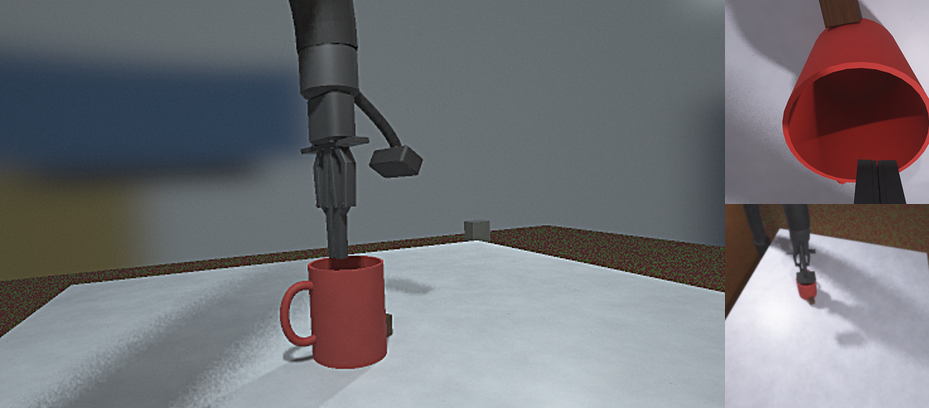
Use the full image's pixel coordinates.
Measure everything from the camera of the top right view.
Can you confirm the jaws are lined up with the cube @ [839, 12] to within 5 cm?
No.
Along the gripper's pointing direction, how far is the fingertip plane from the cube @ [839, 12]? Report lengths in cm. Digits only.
8.3
